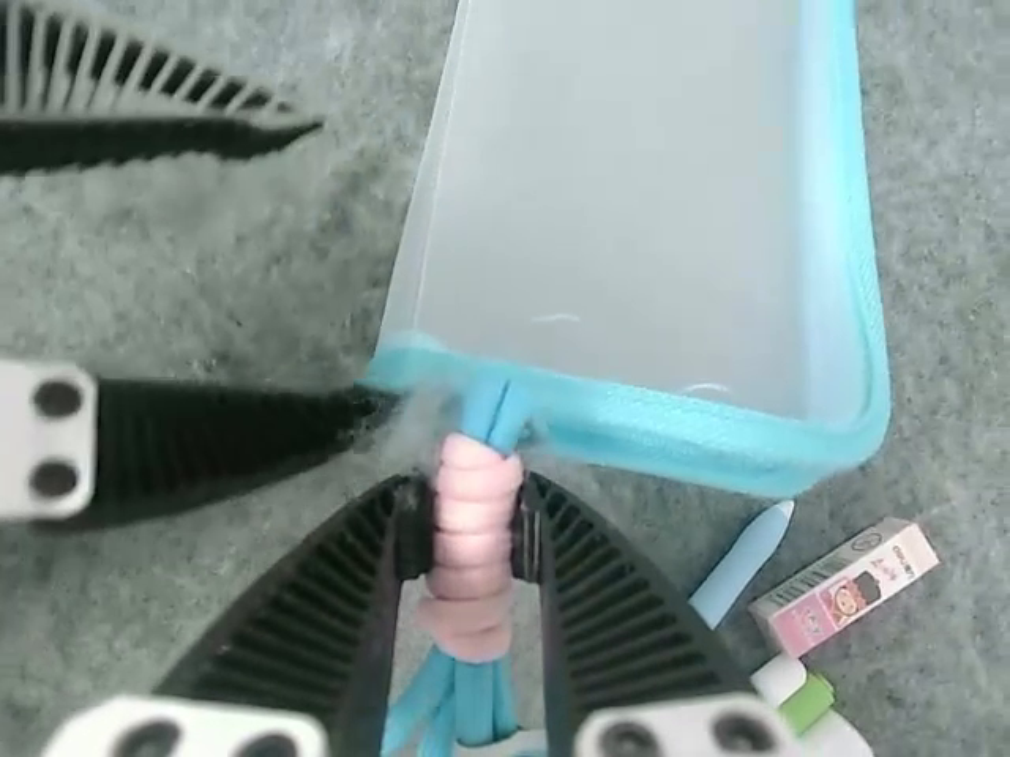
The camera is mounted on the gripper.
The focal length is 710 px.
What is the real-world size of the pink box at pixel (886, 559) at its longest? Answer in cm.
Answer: 6.1
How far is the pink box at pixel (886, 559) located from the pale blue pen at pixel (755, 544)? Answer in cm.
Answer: 4.0
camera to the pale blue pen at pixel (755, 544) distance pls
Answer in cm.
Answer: 23.3
